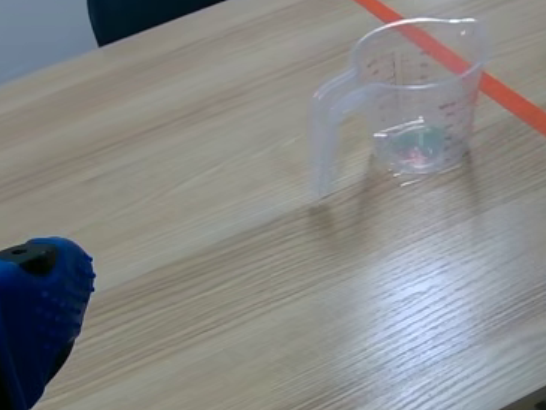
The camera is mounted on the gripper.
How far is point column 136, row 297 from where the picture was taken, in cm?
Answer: Around 40.4cm
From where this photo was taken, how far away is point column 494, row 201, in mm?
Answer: Around 405mm
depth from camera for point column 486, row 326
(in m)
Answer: Around 0.335m
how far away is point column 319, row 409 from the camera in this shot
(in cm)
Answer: Around 31.7cm
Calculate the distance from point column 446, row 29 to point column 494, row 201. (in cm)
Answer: Around 12.8cm
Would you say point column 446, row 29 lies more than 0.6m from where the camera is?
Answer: No
